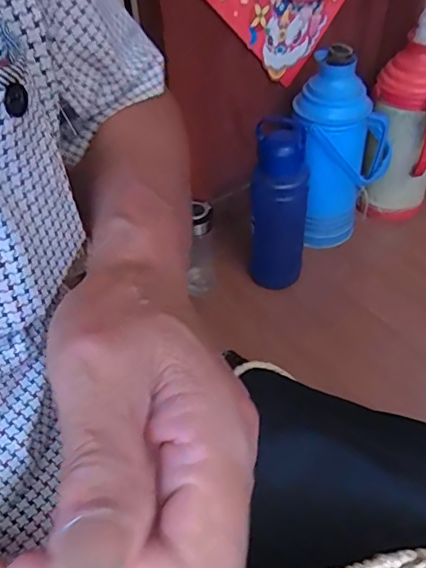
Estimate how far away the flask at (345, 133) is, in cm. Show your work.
Edge pixels: (324, 47), (342, 244)
Physical size ≈ 38.1 cm
Size in the image = √((342 - 324)² + (244 - 47)²) = 198 px
Focal length ≈ 520 px
Distance from the camera = focal length · physical size / size in the image = 520 · 38.1 / 198 = 100.1 cm
